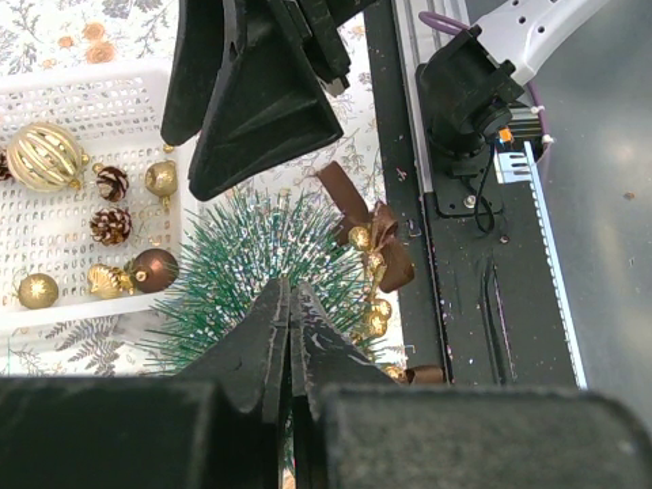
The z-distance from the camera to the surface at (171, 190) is five hundred seventy-five millimetres.
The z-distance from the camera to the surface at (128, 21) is six hundred seventy-nine millimetres.
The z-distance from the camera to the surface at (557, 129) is six hundred twenty-seven millimetres.
